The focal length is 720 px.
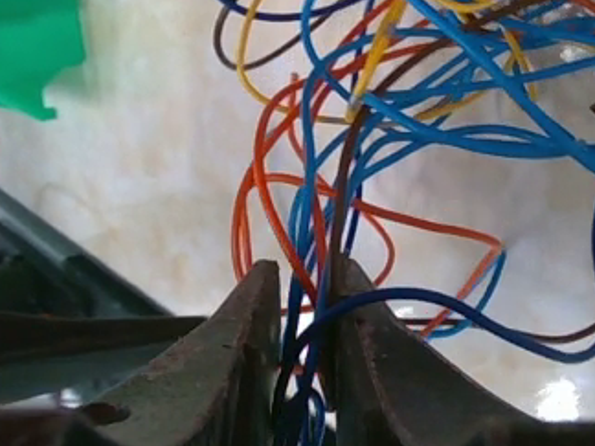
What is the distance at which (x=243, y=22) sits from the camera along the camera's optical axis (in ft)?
0.835

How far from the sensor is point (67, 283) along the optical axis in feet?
1.561

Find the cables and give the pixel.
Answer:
(509, 2)

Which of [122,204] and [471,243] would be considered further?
[122,204]

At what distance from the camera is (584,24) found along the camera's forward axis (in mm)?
143

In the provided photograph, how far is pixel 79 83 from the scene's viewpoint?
0.391m

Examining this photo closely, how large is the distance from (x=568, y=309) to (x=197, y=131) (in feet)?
0.579

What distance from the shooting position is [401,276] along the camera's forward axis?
22.7 cm

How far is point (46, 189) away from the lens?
48.7 cm

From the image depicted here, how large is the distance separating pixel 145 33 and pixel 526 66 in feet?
0.679

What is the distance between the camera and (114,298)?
1.397 feet

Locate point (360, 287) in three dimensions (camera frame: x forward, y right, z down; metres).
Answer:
(0.124, 0.011, 0.011)

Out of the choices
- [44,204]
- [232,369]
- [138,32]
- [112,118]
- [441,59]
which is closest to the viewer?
[232,369]

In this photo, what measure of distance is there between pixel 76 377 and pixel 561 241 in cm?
13.1

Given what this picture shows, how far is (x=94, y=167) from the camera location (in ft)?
1.338

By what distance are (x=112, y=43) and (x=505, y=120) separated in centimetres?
22.9

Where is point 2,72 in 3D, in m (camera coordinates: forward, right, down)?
(0.342, -0.140, -0.072)

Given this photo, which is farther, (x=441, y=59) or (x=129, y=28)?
(x=129, y=28)
